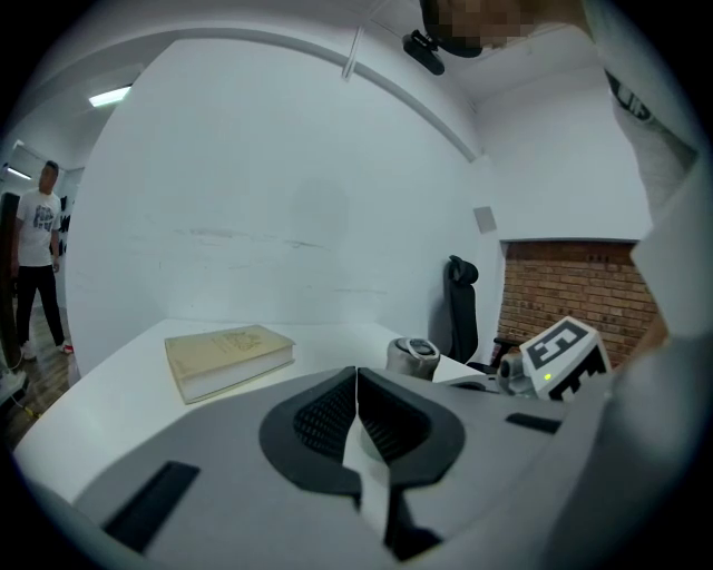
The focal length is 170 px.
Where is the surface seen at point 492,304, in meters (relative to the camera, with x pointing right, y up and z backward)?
(1.171, -0.172, -1.204)

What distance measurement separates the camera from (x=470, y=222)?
1.168 m

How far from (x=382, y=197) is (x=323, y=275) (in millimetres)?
455

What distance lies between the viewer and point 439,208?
940 mm

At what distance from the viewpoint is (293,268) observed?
1.858ft

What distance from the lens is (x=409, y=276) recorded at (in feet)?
2.770

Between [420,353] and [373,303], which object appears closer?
[420,353]

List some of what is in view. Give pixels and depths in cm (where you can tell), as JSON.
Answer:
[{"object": "brick wall", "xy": [568, 296]}, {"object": "cup", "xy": [413, 354], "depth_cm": 14.7}, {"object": "book", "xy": [227, 360], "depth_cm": 22.5}]

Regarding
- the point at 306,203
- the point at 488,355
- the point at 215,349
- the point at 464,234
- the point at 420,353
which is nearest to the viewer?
the point at 420,353

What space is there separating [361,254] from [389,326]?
380 millimetres

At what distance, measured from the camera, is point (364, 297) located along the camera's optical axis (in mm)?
720

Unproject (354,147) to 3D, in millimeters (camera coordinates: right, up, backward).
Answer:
(-7, 617, -632)

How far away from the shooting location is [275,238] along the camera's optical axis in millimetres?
528

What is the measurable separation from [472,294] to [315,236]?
3.733 feet

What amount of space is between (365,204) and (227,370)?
28.35 inches

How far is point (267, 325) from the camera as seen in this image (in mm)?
528

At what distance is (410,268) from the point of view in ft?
2.771

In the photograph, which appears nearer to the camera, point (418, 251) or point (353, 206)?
point (353, 206)
